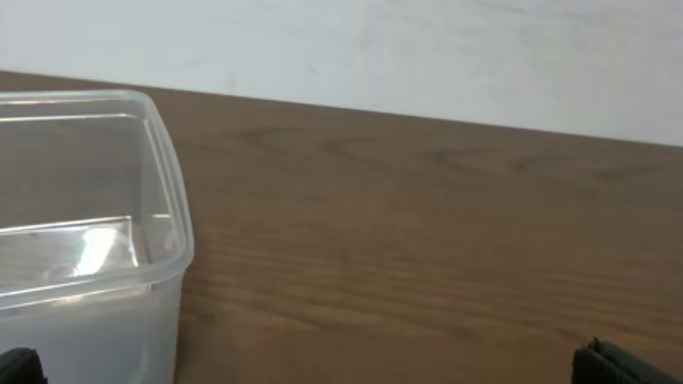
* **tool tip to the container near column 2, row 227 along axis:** 0.23m
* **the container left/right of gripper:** left
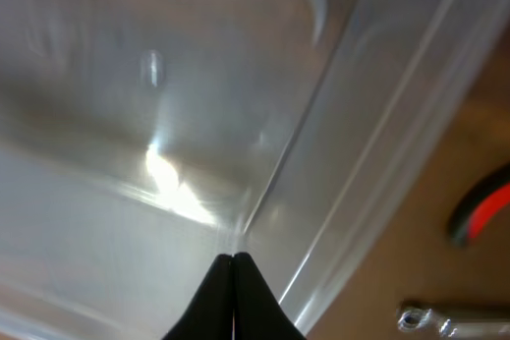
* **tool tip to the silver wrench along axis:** 0.08m
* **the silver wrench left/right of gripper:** right
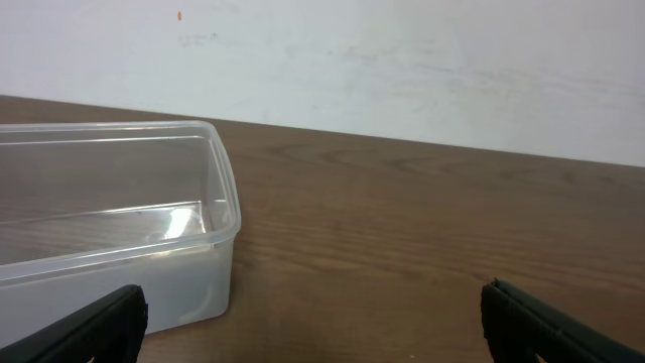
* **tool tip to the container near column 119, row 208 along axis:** 0.23m
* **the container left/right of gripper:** left
